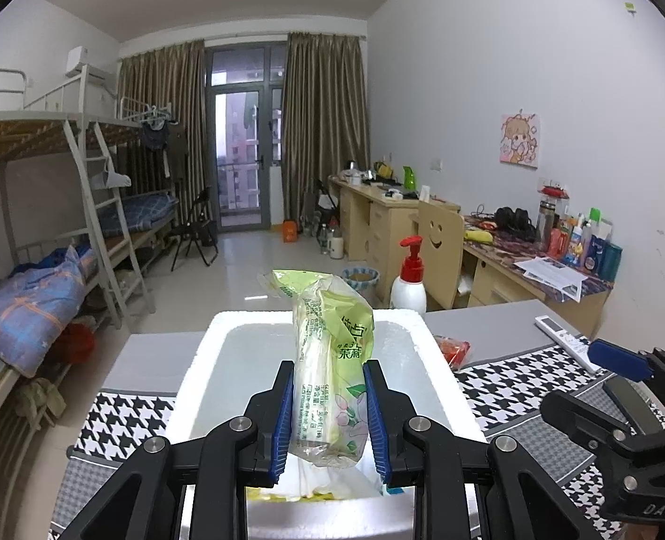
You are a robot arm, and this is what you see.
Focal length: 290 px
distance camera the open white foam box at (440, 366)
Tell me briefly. Roughly 18 centimetres from the viewpoint.
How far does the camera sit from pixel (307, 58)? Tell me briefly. 301 centimetres, roughly.
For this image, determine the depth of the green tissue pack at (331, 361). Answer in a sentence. The camera is 9 centimetres from the green tissue pack at (331, 361).
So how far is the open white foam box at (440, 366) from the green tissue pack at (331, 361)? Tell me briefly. About 11 centimetres apart.
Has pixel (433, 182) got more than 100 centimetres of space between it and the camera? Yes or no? yes
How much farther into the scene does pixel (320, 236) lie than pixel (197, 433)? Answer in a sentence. It's 310 centimetres deeper.
